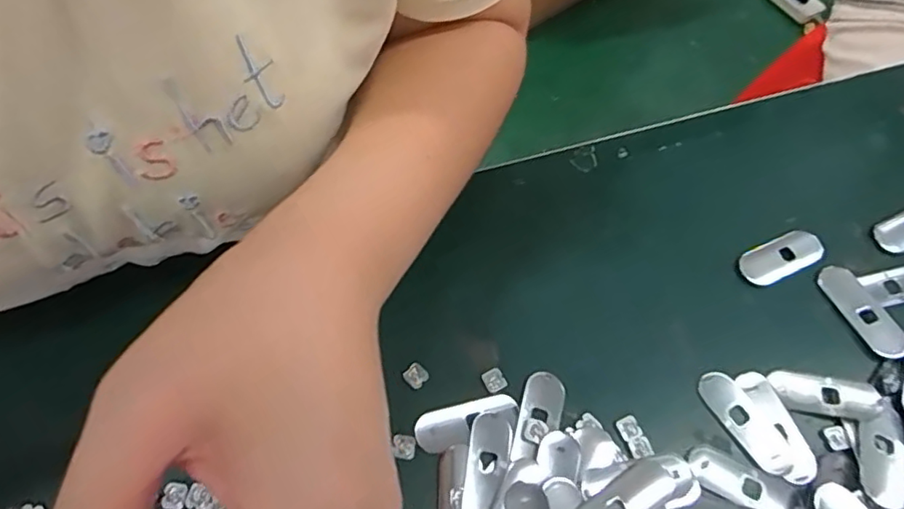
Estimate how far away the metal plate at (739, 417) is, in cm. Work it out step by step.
Endpoints: (703, 375), (789, 471)
Actual size ≈ 6.1 cm
Apparent size = √((789 − 703)² + (471 − 375)²) = 129 px
Focal length ≈ 570 px
Depth = focal length × actual size / apparent size = 570 × 6.1 / 129 = 27.0 cm
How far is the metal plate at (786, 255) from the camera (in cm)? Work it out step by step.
Endpoints: (741, 276), (819, 239)
Actual size ≈ 4.7 cm
Apparent size = √((819 − 741)² + (276 − 239)²) = 86 px
Depth = focal length × actual size / apparent size = 570 × 4.7 / 86 = 31.2 cm
